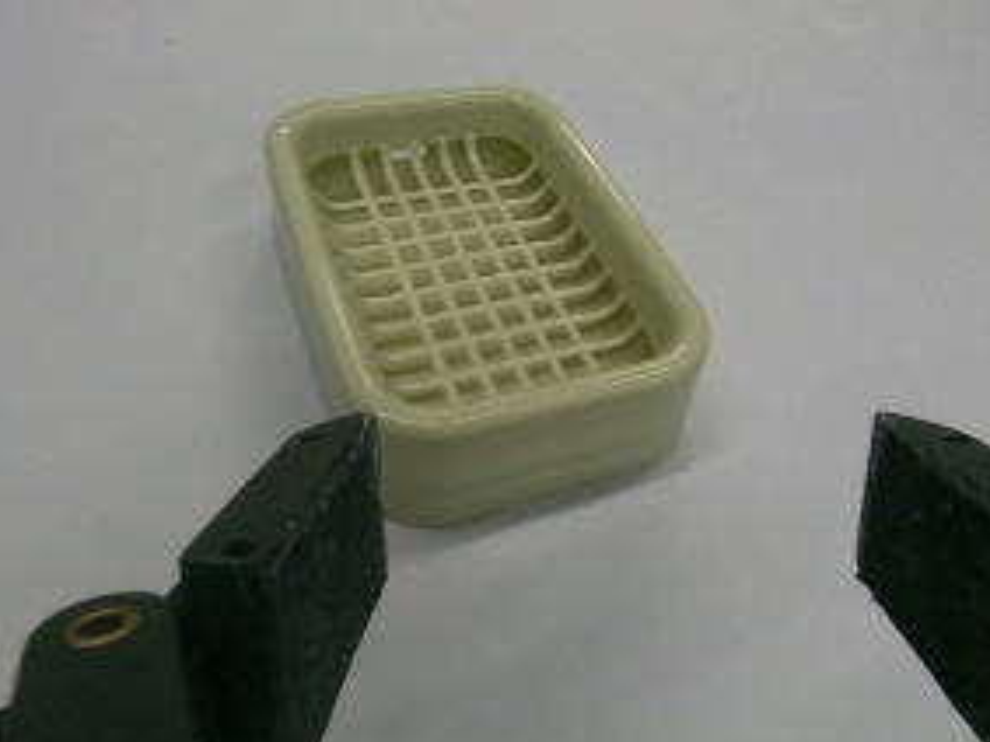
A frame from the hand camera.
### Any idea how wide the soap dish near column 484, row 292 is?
I'd say 0.09 metres.

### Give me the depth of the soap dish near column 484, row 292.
I'd say 0.20 metres.

